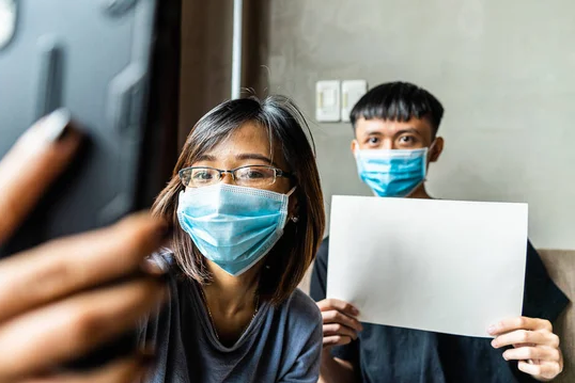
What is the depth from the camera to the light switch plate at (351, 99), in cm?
134.2
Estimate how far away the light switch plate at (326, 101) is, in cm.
135.7
